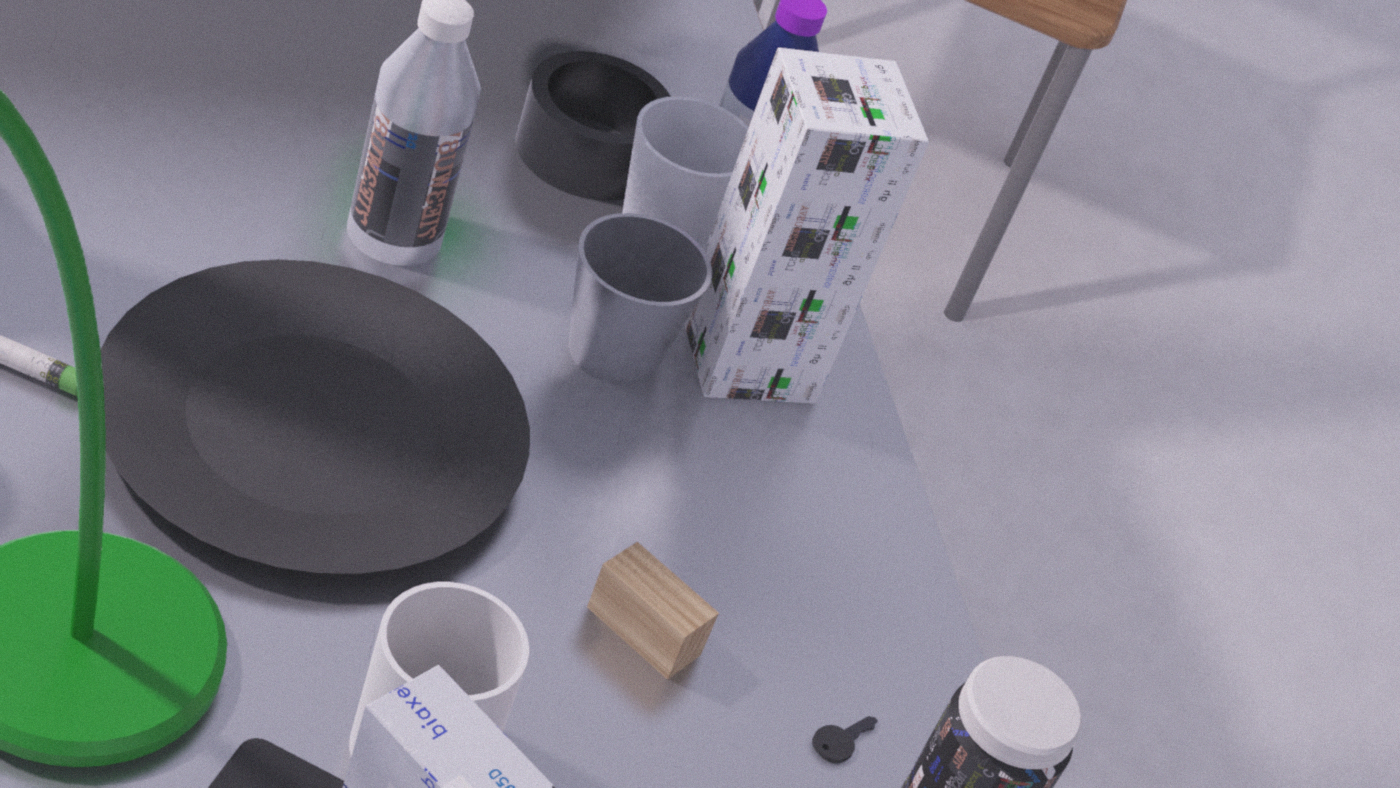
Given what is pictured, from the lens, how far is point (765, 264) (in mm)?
1280

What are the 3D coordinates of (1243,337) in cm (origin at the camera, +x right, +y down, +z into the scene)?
(73.0, -7.6, 298.2)

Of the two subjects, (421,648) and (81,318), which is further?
(421,648)

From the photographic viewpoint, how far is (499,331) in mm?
1344

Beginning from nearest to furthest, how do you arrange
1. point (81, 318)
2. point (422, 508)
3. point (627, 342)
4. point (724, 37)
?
point (81, 318), point (422, 508), point (627, 342), point (724, 37)

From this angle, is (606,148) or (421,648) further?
(606,148)

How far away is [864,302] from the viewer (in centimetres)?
281.2

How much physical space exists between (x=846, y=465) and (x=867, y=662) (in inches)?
6.03

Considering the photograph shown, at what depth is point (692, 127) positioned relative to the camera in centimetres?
141.7

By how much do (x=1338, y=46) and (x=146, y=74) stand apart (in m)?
2.64

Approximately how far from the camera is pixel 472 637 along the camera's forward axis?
109.4cm

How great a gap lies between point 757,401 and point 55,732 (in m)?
0.49

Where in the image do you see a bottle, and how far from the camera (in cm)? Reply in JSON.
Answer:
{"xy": [416, 139], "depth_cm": 129.5}

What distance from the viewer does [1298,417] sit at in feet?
9.48

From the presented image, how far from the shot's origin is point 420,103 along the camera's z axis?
128.0 centimetres

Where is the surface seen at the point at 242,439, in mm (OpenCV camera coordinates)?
(-251, 25, 1218)

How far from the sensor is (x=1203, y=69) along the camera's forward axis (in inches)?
136.27

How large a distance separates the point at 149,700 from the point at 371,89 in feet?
1.79
